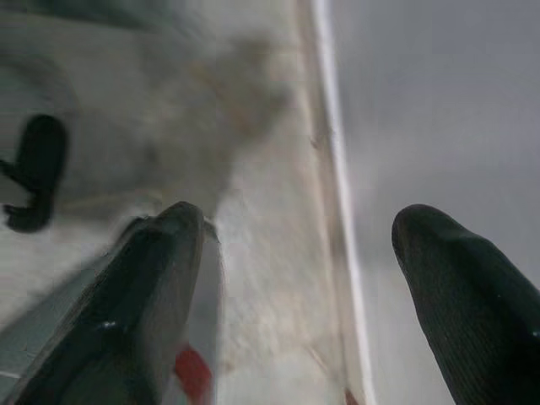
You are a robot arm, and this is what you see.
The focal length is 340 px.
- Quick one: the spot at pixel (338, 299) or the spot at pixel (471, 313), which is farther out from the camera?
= spot at pixel (338, 299)
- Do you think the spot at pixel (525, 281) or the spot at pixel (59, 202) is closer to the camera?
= spot at pixel (525, 281)
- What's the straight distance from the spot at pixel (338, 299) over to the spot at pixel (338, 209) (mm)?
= 197
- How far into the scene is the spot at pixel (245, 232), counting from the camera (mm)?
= 654
